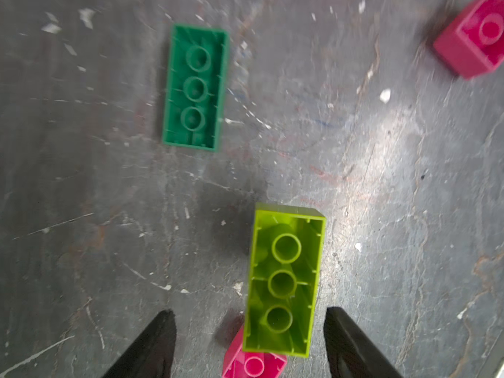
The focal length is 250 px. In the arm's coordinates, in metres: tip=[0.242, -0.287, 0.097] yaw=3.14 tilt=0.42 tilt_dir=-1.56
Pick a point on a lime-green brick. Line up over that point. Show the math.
Lime-green brick: pixel (283, 282)
Spot straight below the gripper: (250, 299)
Offset right in the picture ~ 0.016 m
Offset up in the picture ~ 0.007 m
Picture right, in the arm's axes = (cos(yaw), sin(yaw)) = (cos(3.14), sin(3.14)) = (-1.000, 0.002)
Picture up, in the arm's axes = (-sin(yaw), cos(yaw)) = (-0.002, -1.000)
Move = offset right * picture right + offset up * picture up = 0.016 * (-1.000, 0.002) + 0.007 * (-0.002, -1.000) = (-0.016, -0.007) m
New position = tip + move = (0.242, -0.287) + (-0.016, -0.007) = (0.226, -0.294) m
Distance to move = sqrt((-0.016)**2 + (-0.007)**2) = 0.017 m
Already lined up (within 0.02 m)? 0.017 < 0.02, so yes
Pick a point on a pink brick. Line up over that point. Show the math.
Pink brick: pixel (255, 366)
Spot straight below the gripper: (250, 299)
Offset right in the picture ~ 0.003 m
Offset up in the picture ~ -0.062 m
Picture right, in the arm's axes = (cos(yaw), sin(yaw)) = (cos(3.14), sin(3.14)) = (-1.000, 0.002)
Picture up, in the arm's axes = (-sin(yaw), cos(yaw)) = (-0.002, -1.000)
Move = offset right * picture right + offset up * picture up = 0.003 * (-1.000, 0.002) + (-0.062) * (-0.002, -1.000) = (-0.003, 0.062) m
New position = tip + move = (0.242, -0.287) + (-0.003, 0.062) = (0.239, -0.225) m
Distance to move = sqrt((-0.003)**2 + 0.062**2) = 0.062 m
Already lined up (within 0.02 m)? 0.062 >= 0.02, so no
